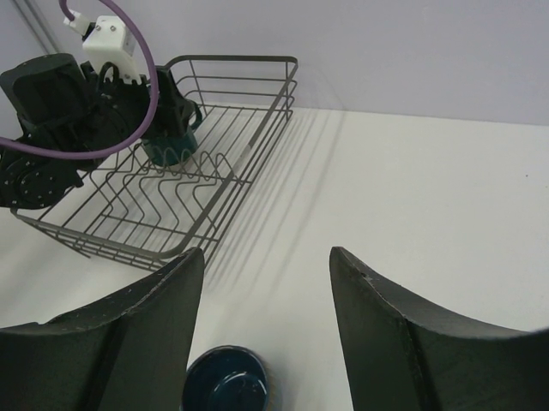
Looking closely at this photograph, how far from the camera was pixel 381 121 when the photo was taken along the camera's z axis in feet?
1.914

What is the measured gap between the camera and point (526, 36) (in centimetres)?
44.3

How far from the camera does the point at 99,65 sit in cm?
39.3

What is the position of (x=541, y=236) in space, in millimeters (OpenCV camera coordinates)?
(313, 33, 388)

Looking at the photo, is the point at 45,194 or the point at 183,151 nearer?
the point at 45,194

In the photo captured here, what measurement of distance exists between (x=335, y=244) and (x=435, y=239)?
0.120 metres

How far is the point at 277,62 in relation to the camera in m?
0.599

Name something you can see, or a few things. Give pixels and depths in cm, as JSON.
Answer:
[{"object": "rack", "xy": [232, 57], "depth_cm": 59.0}, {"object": "dark-blue cup", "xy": [225, 381], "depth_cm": 32.7}]

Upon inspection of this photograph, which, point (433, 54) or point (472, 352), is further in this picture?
point (433, 54)

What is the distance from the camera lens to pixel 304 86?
0.616m

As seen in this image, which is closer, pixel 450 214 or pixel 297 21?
pixel 450 214

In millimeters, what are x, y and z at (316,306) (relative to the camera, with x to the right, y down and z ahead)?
(47, 109, 375)

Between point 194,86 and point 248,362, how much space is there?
0.578 m

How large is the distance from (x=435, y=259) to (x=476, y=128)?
27.2 cm

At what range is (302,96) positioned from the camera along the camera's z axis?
63.2cm

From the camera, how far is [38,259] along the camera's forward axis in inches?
19.15

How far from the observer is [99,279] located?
0.445m

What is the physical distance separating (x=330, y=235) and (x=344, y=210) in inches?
1.83
